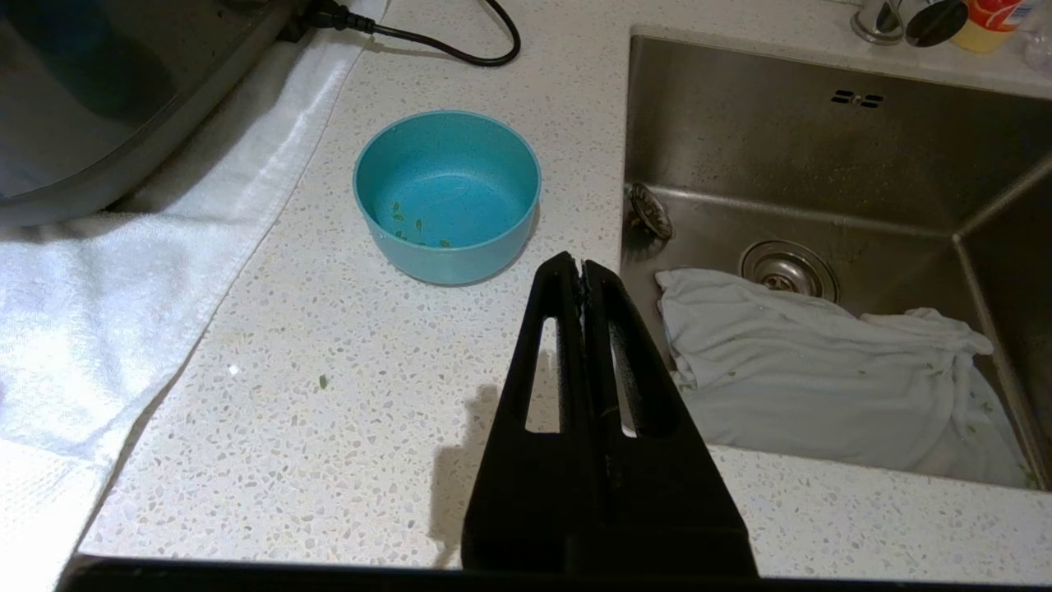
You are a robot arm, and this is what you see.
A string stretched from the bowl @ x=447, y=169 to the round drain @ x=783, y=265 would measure 46.0 centimeters.
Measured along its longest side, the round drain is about 11.5 centimeters.
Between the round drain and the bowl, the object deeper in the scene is the round drain.
